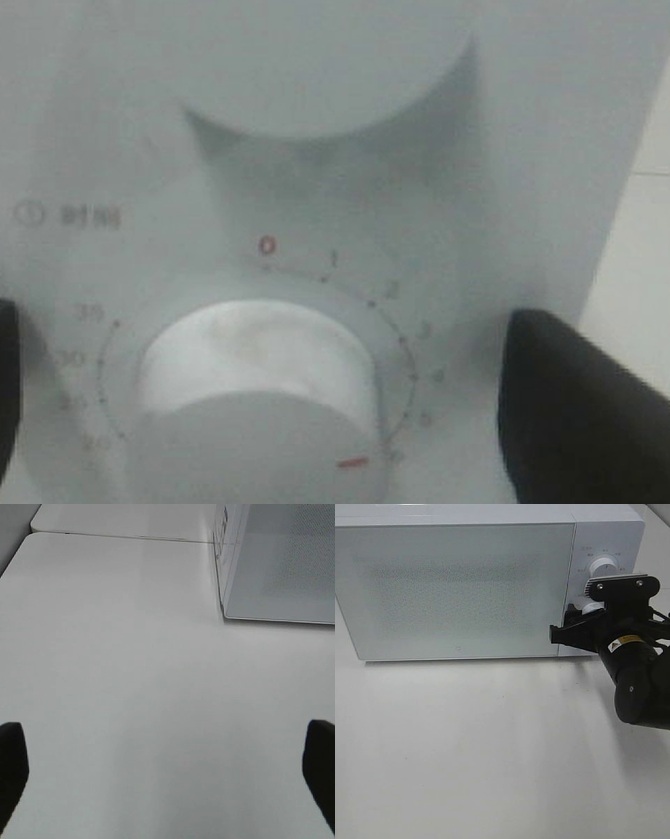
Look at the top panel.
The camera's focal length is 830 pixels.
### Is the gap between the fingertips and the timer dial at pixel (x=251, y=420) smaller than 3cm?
Yep.

